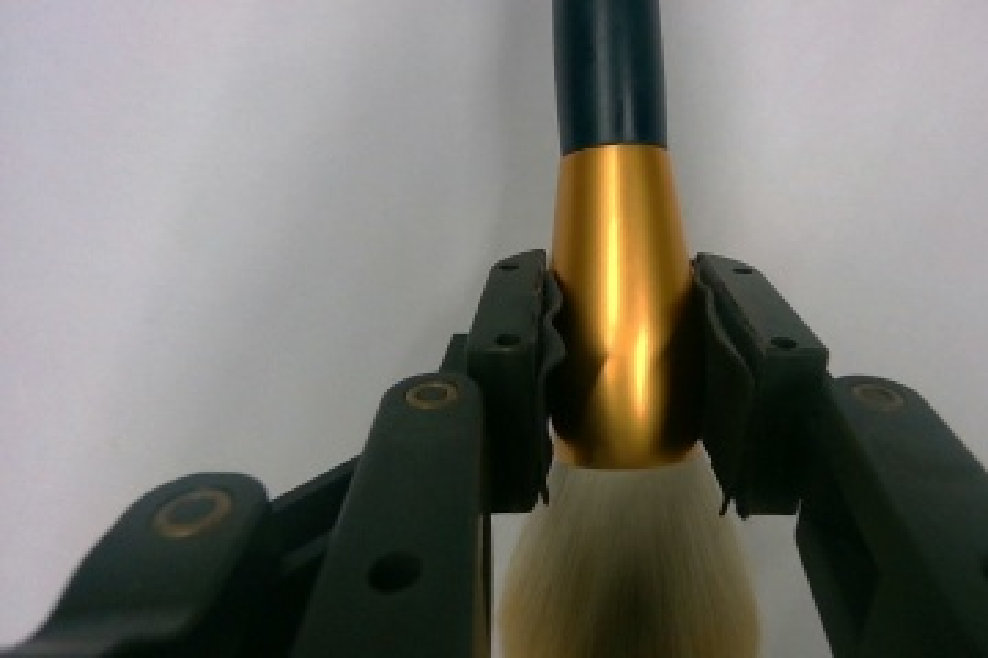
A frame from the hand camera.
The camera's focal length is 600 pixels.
Planning a pinch grasp on the gold ferrule near column 624, row 390: how wide is it? 19 millimeters
Estimate the camera's range to the gold ferrule near column 624, row 390. 83 millimeters
If you measured the gold ferrule near column 624, row 390 with a tape, what would you get along its longest side? 45 millimeters
How far into the scene is the makeup brush near column 627, row 585, counting from the camera? 79 millimeters
